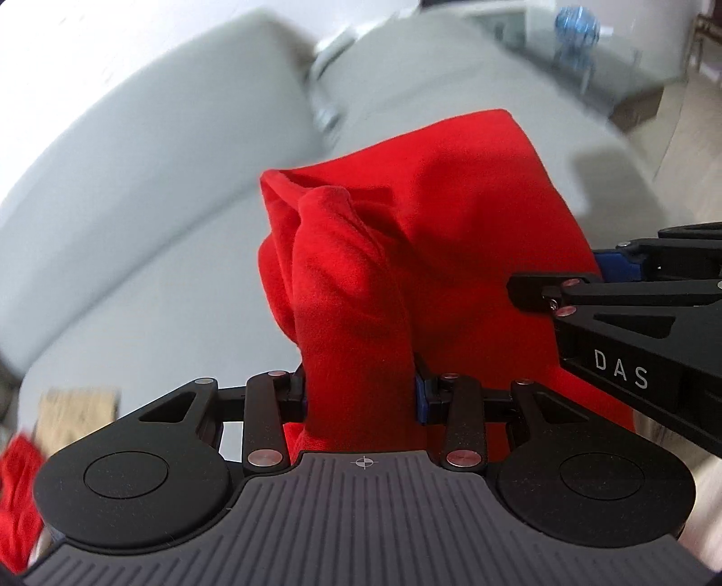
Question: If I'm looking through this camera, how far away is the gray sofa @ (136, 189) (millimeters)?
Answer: 421 millimeters

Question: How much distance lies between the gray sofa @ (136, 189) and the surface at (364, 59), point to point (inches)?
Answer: 16.1 inches

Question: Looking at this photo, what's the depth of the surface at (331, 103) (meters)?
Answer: 0.457 meters

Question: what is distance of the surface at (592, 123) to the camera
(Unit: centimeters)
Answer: 29.5 centimeters

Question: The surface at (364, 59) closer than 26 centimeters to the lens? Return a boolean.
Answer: False

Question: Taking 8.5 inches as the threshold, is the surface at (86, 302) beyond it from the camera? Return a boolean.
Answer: True

